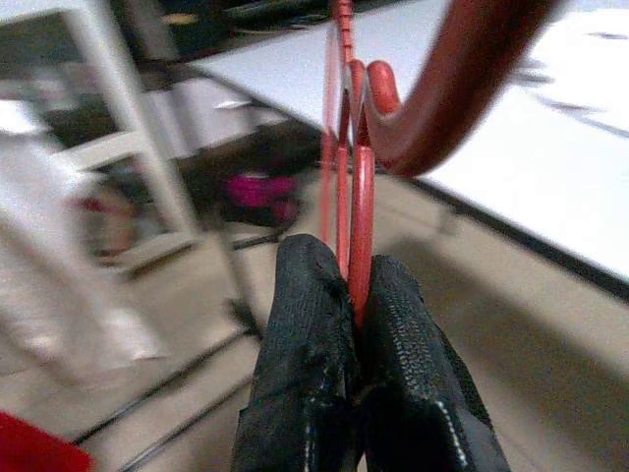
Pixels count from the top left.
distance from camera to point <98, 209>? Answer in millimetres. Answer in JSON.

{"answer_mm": 482}

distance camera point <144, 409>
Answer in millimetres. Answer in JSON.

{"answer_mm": 903}

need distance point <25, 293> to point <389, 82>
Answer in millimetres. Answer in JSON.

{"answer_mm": 569}

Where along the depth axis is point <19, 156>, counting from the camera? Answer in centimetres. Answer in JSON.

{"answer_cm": 46.8}

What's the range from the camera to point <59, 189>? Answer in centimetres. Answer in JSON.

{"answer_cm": 46.7}

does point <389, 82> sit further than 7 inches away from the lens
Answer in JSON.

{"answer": false}

